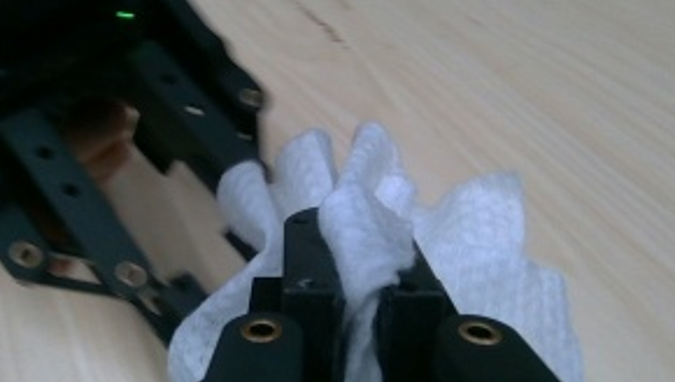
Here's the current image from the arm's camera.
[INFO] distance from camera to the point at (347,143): 24 cm
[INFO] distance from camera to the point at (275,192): 12 cm
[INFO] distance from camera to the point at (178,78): 13 cm
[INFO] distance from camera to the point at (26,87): 11 cm
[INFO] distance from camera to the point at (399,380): 8 cm
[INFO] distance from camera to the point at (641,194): 23 cm
